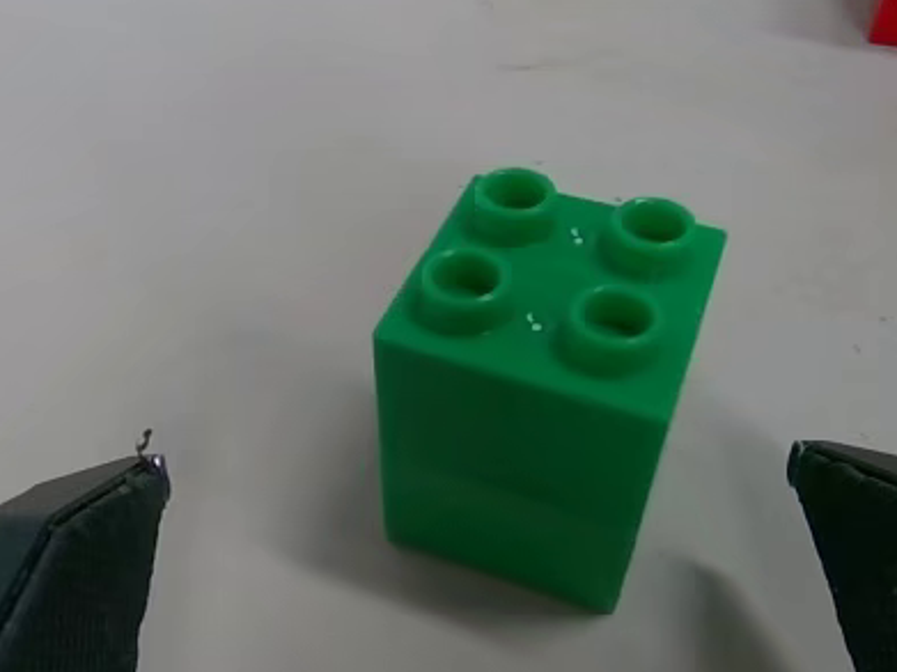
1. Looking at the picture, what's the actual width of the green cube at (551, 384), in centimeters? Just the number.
3.1
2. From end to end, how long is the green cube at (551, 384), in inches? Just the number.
1.8
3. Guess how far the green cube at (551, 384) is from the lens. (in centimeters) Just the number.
8.9
